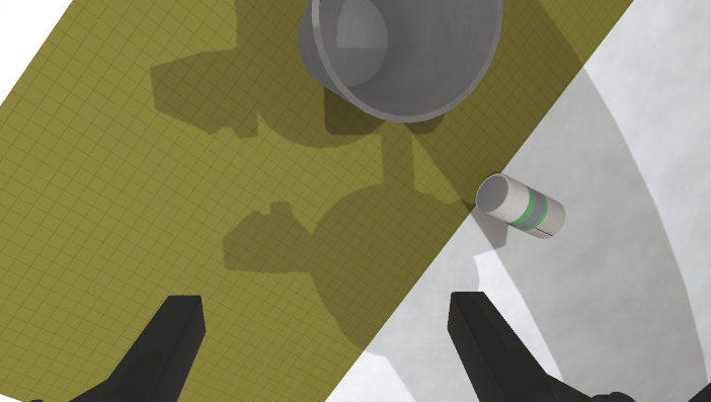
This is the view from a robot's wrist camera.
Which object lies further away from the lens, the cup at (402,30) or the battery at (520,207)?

battery

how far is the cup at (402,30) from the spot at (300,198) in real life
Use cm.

12.8

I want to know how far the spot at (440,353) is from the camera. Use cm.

36.1

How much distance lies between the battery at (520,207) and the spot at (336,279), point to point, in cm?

14.6

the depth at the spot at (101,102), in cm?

22.4

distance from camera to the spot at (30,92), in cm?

21.1

